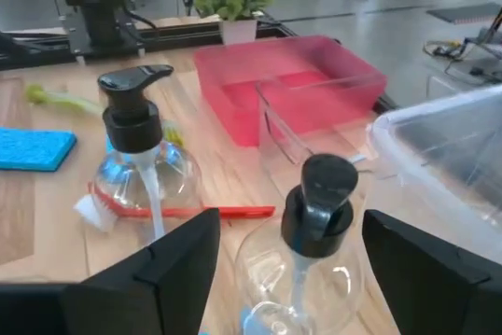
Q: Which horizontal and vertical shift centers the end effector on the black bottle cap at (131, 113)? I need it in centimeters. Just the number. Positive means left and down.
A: [+8.3, -2.7]
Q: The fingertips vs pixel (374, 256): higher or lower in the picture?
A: Higher.
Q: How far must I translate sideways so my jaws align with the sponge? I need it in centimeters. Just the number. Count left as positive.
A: +31.5
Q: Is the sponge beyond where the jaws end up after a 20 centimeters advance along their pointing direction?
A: Yes.
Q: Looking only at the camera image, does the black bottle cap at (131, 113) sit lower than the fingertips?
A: No.
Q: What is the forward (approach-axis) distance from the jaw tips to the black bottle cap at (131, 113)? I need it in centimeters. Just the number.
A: 7.1
